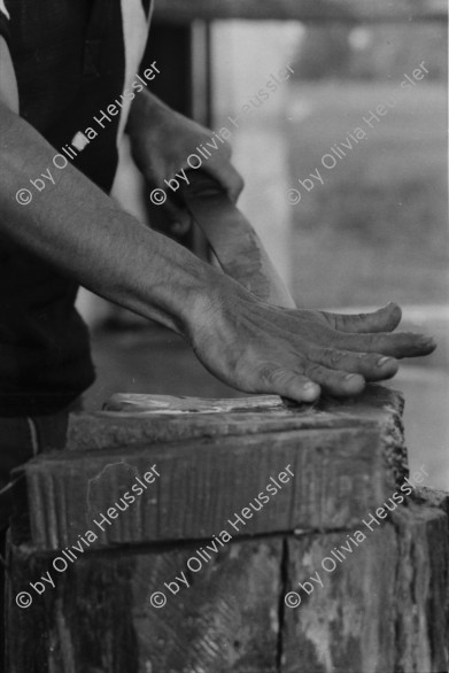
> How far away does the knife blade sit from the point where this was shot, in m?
Close to 1.3 m.
